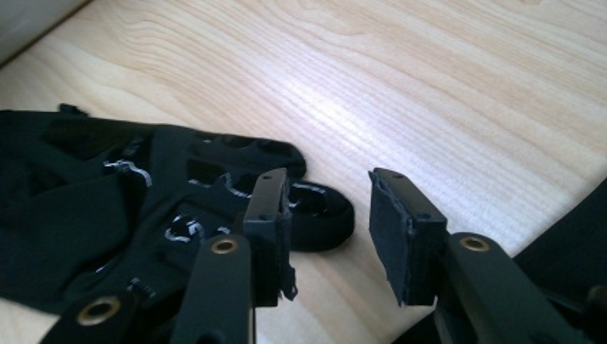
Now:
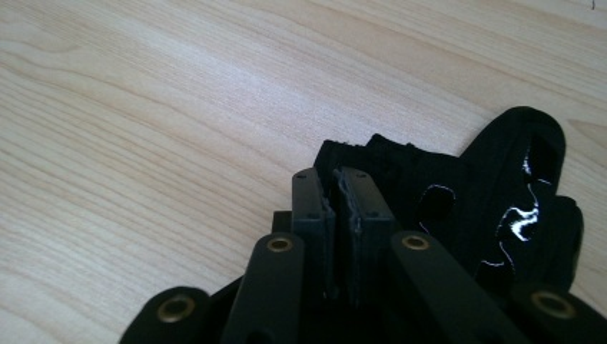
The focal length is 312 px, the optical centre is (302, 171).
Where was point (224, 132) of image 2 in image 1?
[504, 126]
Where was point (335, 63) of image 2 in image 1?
out of view
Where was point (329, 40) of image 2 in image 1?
out of view
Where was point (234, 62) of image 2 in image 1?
[518, 66]
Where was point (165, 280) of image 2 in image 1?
hidden
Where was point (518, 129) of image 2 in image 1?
out of view
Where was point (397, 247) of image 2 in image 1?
on the gripper
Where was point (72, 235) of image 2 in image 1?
[341, 182]
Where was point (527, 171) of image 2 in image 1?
out of view
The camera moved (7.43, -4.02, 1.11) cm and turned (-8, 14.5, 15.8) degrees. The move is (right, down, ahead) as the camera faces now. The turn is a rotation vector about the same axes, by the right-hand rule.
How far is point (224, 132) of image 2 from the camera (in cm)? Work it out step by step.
In image 1: (504, 126)
Lens distortion: small
Corrected for the turn = (504, 126) rotated by (8, -14.5, -15.8) degrees = (389, 49)
Shift in x = 389 - 224 = 165 px
Pixels from centre = 389 - 302 = 87 px
Depth = (focal length * move right - pixels from centre * move ahead) / shift = (312 * 7.43 - 87 * 1.11) / 165 = (2318.16 - 96.57) / 165 = 2221.59 / 165 = 13.5 cm
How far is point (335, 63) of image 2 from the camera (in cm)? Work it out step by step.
In image 1: out of view, so can't triangulate
Depth: about 13.8 cm
